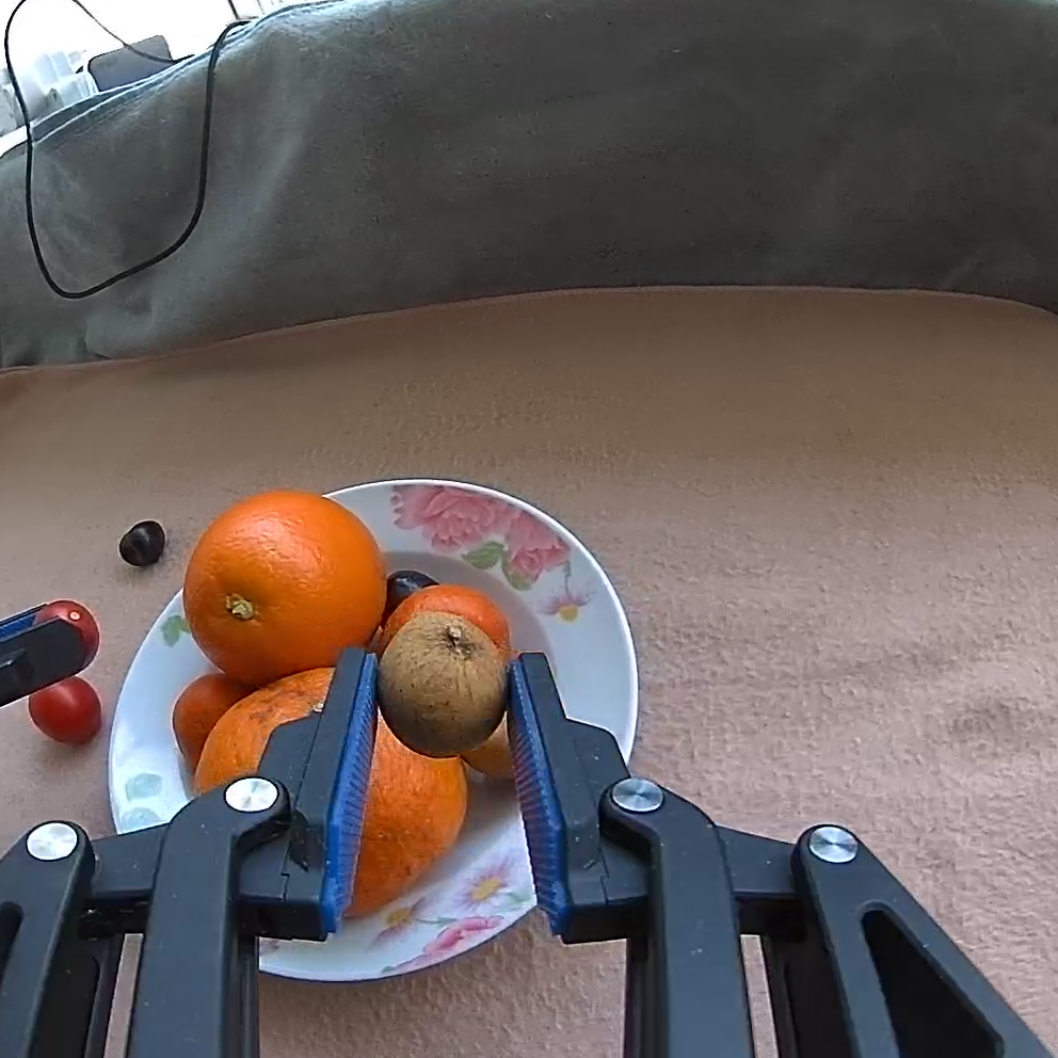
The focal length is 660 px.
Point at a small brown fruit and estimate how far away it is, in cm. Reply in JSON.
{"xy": [438, 675], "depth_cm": 11.0}
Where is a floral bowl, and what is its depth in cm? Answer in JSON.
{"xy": [474, 535], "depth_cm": 23.7}
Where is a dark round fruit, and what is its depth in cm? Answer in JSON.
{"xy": [142, 545], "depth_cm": 30.3}
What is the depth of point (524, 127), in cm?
26.1
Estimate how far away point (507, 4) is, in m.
0.221
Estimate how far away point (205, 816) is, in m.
0.071
